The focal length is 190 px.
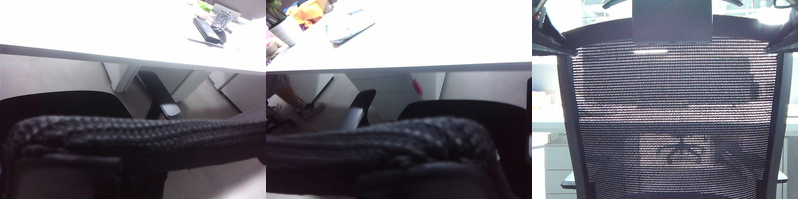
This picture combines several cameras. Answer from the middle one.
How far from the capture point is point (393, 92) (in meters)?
1.17

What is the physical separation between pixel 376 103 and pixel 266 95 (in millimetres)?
1433

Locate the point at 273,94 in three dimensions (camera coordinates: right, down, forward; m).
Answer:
(-1.410, -0.046, 2.088)

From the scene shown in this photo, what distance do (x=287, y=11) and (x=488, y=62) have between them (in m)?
1.44

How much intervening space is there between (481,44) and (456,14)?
19.2 centimetres

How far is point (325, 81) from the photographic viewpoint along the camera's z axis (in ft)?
8.97

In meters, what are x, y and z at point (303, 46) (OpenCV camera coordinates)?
(-0.545, -0.291, 1.054)

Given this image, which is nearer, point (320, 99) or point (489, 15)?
point (489, 15)

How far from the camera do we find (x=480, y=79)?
1421 mm

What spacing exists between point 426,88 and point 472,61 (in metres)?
0.85

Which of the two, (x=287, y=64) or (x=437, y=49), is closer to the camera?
(x=437, y=49)

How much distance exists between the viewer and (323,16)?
1.37 m

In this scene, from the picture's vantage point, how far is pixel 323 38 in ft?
3.24

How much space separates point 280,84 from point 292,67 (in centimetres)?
150.0

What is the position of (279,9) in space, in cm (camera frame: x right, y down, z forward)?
(-82.0, -60.9, 127.2)

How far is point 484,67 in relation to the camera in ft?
1.30

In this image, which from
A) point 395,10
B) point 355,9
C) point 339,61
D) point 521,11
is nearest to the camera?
point 521,11

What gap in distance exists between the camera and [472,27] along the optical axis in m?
0.49

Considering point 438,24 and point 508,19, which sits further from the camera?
point 438,24

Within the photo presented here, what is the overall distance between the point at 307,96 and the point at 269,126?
2.462ft

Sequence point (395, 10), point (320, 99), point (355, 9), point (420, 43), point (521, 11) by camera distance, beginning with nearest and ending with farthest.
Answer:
1. point (521, 11)
2. point (420, 43)
3. point (395, 10)
4. point (355, 9)
5. point (320, 99)

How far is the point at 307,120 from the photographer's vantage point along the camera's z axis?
7.418ft

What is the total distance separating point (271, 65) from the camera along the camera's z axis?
1.09m
